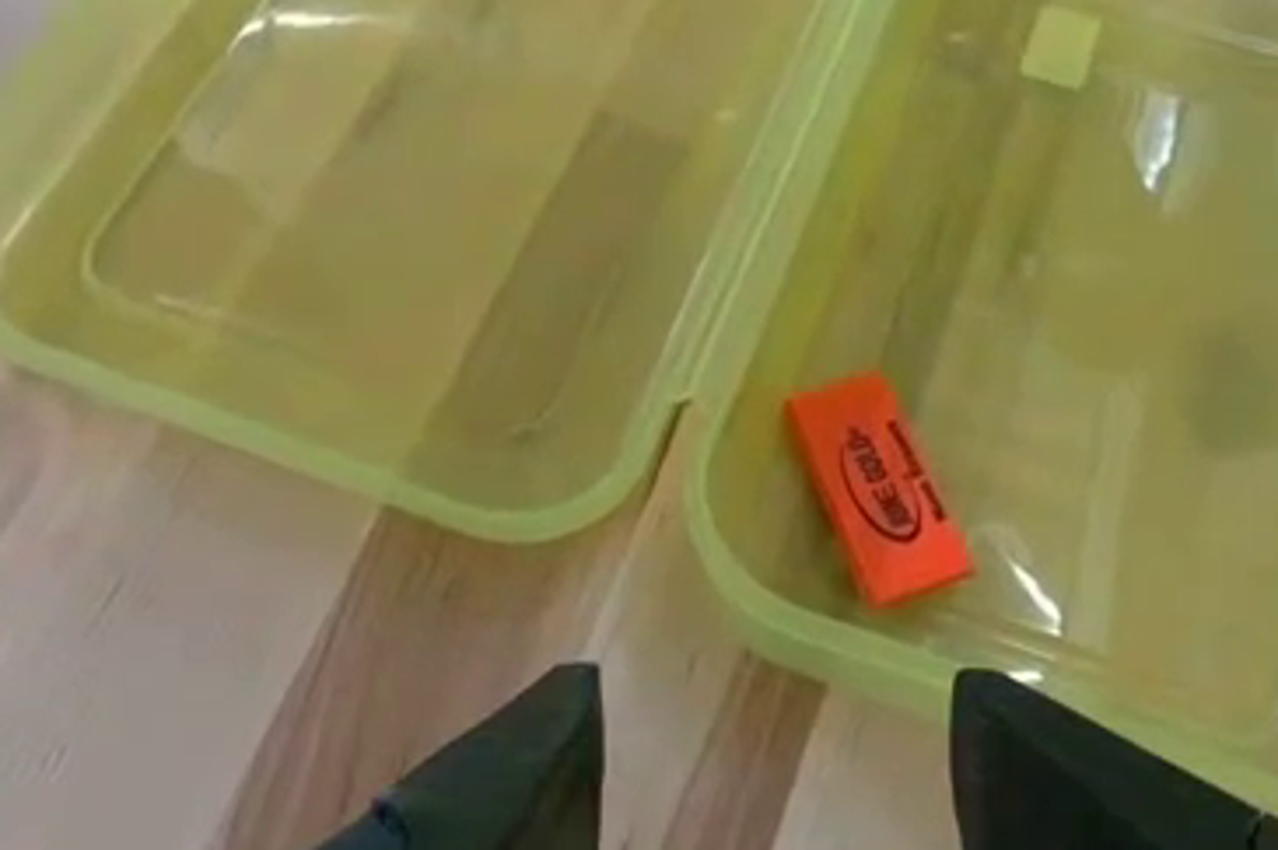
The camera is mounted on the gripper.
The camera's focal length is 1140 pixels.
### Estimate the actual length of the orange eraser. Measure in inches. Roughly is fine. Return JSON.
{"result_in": 2}

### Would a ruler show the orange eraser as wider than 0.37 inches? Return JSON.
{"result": true}

